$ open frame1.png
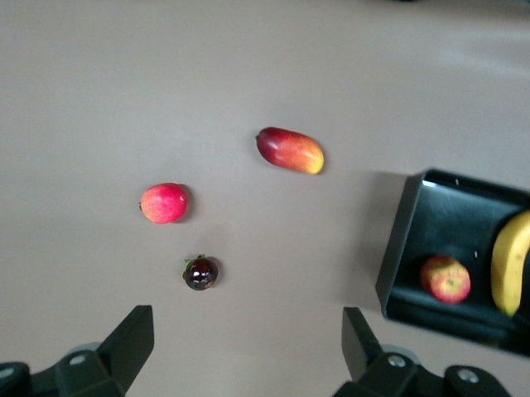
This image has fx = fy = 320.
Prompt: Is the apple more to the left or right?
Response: right

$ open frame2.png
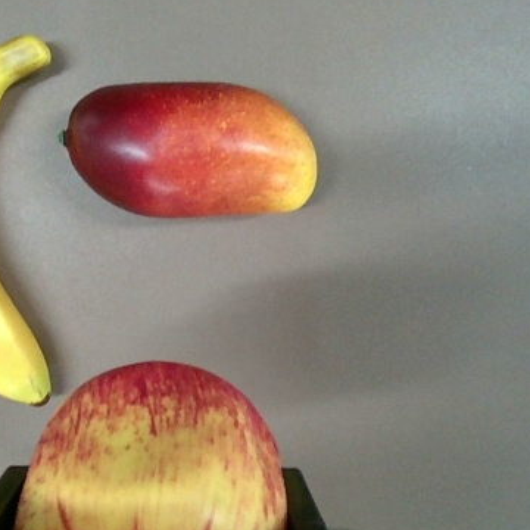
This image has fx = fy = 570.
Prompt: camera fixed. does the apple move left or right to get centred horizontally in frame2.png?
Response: right

